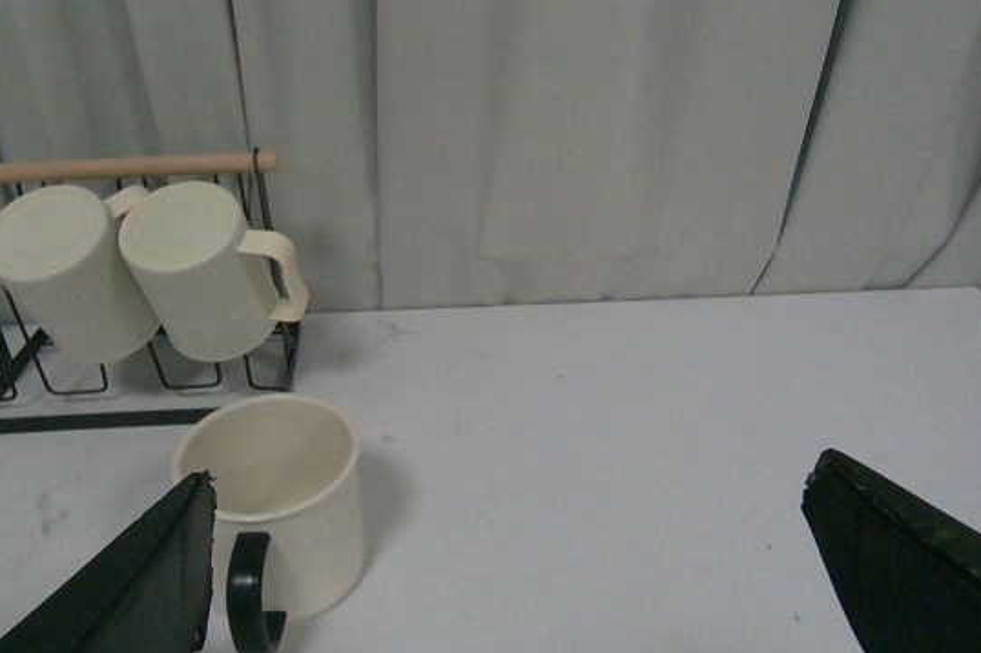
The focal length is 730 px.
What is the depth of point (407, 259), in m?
0.63
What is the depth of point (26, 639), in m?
0.07
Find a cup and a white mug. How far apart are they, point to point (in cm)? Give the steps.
Cup: at (278, 455), depth ≈ 43.2 cm
White mug: at (50, 245), depth ≈ 42.8 cm
Difference across the image ≈ 18.4 cm
Depth difference = 43.2 - 42.8 = 0.4 cm
Distance = √(difference across the image² + depth difference²) = √(18.4² + 0.4²) = 18.4 cm
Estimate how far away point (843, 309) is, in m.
0.65
